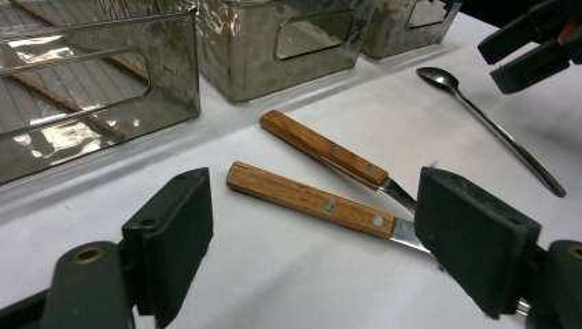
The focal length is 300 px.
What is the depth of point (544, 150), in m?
0.257
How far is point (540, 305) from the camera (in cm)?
6.1
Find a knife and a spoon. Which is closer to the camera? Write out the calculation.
Knife: pixel (251, 181), depth ≈ 17.2 cm
Spoon: pixel (435, 76), depth ≈ 31.2 cm
Compare the depths: 17.2 < 31.2
Closer to the camera: knife
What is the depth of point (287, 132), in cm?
20.6
